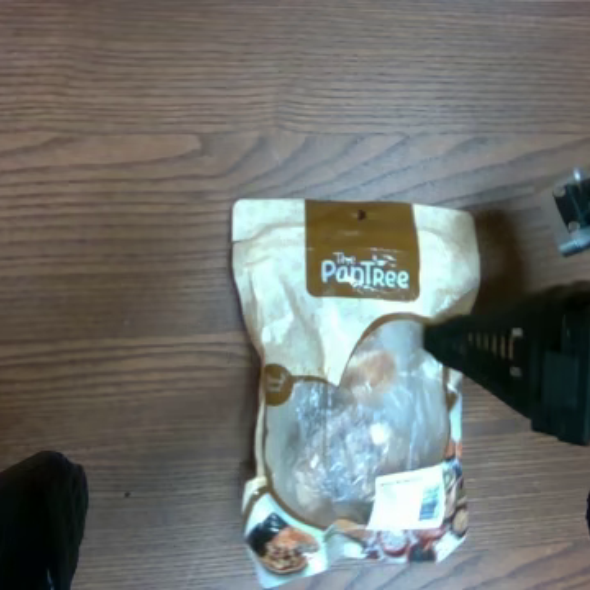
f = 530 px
in gripper frame, up/down to the white label sticker?
down 16.9 cm

Is the white label sticker left or right of the gripper, and by how much?
right 4.4 cm

Tell me the distance from the viewpoint to the white label sticker.
31.3 cm

